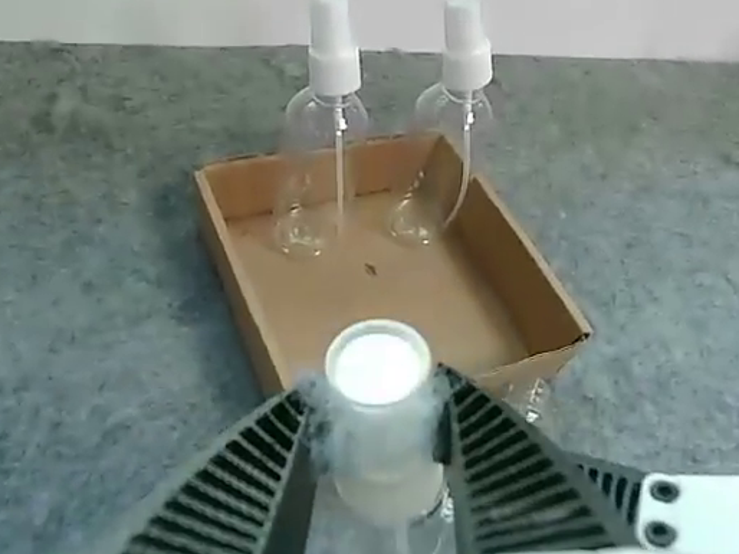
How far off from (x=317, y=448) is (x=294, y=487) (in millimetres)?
15

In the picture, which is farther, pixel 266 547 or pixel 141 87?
pixel 141 87

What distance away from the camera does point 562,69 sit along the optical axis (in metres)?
0.473

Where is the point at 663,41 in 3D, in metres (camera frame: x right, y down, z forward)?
(0.241, -0.193, 0.543)

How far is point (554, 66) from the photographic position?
0.473m

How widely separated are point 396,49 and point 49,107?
25.4cm

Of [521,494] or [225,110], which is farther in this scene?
[225,110]

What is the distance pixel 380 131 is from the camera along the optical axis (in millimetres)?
399

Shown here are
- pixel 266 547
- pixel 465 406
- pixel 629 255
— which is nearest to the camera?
pixel 266 547

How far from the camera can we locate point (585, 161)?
42.0cm

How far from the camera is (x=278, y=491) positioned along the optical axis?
97 millimetres

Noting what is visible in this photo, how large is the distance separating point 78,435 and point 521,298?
21.6cm

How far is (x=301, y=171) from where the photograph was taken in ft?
1.159

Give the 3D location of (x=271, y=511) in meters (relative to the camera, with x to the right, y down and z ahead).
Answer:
(-0.014, 0.034, 0.094)

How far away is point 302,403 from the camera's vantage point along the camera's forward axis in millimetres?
120

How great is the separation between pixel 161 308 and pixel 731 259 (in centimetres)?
32.6

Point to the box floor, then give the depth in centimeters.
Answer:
(407, 297), 33.1 centimeters

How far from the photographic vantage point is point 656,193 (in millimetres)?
414
